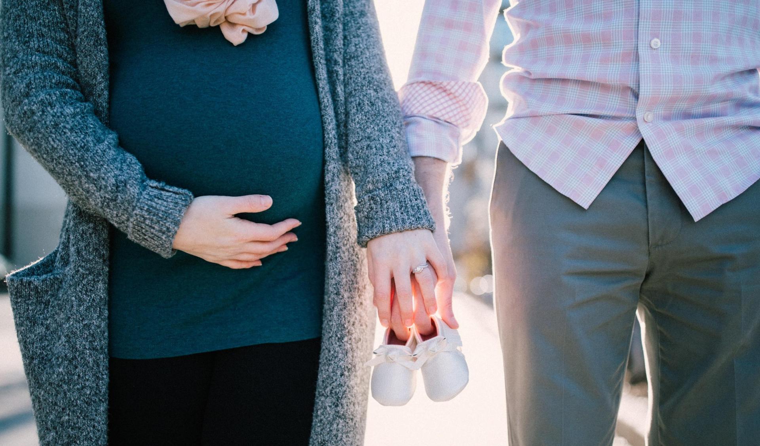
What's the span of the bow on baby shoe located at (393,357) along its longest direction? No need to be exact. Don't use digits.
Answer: forty-eight millimetres
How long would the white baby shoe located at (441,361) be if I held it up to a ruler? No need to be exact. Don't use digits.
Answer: ninety-eight millimetres
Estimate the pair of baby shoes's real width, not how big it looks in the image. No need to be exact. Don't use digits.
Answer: one hundred eight millimetres
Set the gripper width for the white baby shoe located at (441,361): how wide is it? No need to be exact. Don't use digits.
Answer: fifty-seven millimetres
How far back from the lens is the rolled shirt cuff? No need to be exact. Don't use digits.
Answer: nine hundred fifty-nine millimetres
